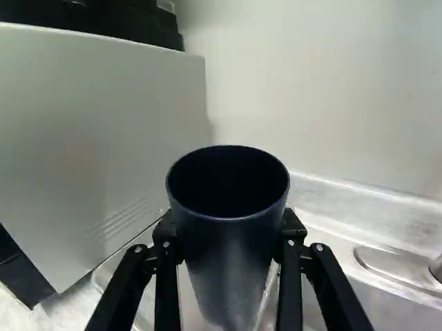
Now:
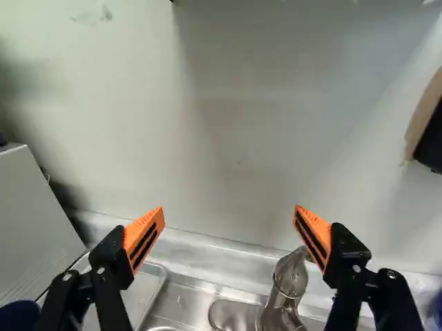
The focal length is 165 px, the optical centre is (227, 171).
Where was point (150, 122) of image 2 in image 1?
[328, 31]
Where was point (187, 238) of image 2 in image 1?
[321, 177]
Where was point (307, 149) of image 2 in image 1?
out of view
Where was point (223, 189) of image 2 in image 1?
[396, 110]
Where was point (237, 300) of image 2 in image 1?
[388, 250]
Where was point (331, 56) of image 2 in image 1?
out of view
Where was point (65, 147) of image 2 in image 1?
[216, 76]
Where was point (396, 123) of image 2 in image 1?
out of view
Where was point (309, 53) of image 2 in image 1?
out of view
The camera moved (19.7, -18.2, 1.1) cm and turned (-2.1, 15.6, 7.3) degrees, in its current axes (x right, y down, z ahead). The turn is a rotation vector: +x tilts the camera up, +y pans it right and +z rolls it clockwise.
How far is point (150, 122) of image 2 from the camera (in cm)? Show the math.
In image 1: (328, 31)
Lens distortion: too large to triangulate
Depth: about 29.0 cm
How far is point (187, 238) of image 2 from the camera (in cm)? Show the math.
In image 1: (321, 177)
Lens distortion: small
Without the rotation = (321, 177) rotated by (2.1, -15.6, -7.3) degrees = (268, 163)
Shift in x = 268 - 187 = 81 px
Pixels from centre = 268 - 227 = 41 px
Depth = (focal length * move right - pixels from centre * move ahead) / shift = (165 * 19.7 - 41 * 1.1) / 81 = (3250.5 - 45.1) / 81 = 3205.4 / 81 = 39.6 cm
